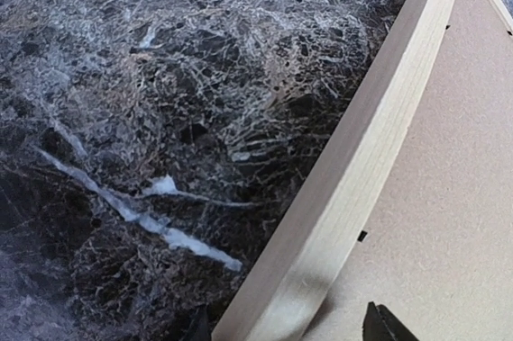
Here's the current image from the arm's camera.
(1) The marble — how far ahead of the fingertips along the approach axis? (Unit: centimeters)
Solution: 5.3
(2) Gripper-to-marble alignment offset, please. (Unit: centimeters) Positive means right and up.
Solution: [-3.1, 7.4]
